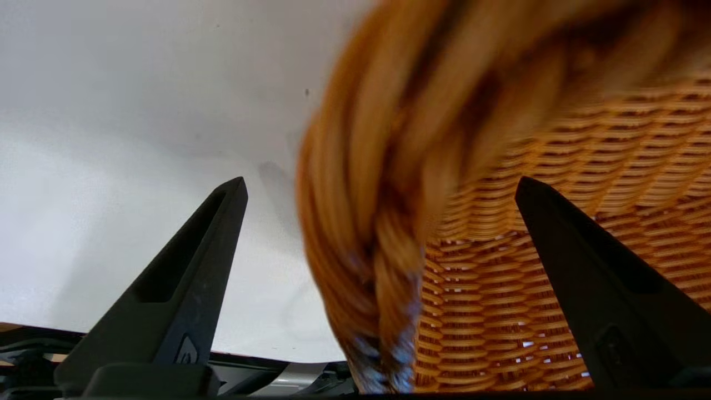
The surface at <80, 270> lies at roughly 18 cm from the camera.
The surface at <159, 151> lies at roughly 13 cm from the camera.
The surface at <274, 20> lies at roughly 11 cm from the camera.
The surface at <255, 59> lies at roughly 11 cm from the camera.
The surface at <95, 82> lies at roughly 11 cm from the camera.
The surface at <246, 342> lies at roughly 27 cm from the camera.
